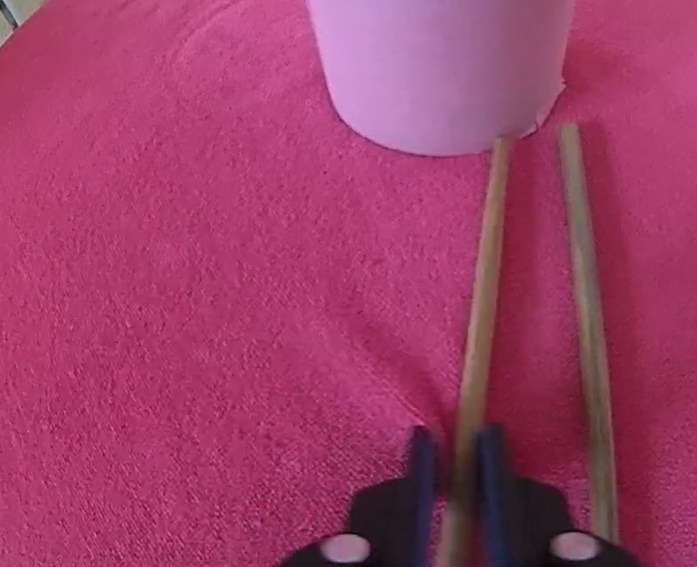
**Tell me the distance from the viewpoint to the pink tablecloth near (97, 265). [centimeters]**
16.8 cm

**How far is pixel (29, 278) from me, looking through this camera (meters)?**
0.172 m

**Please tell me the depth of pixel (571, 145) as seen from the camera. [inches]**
6.0 in

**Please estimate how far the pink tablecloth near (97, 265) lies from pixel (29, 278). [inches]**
1.3 in

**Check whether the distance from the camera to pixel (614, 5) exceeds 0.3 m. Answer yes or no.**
No

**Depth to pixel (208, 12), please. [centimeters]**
22.2 cm

